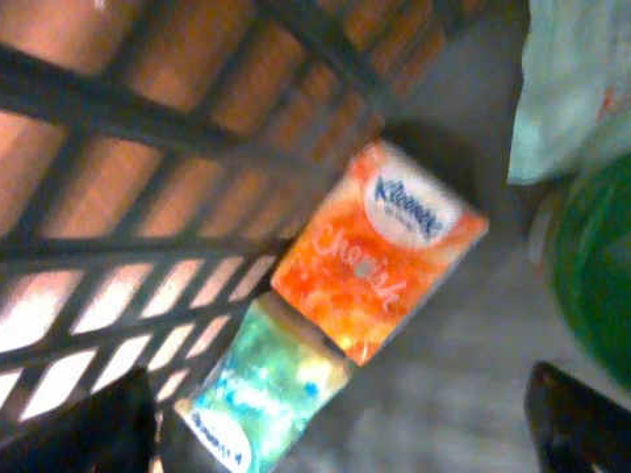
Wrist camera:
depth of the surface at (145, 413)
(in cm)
In this image, the depth of the surface at (145, 413) is roughly 9.3 centimeters.

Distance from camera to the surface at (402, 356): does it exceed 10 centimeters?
yep

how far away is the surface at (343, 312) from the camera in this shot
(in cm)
The camera sees the surface at (343, 312) at a depth of 17.0 centimeters.

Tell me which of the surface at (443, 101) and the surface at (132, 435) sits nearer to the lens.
Between the surface at (443, 101) and the surface at (132, 435), the lens is nearest to the surface at (132, 435).

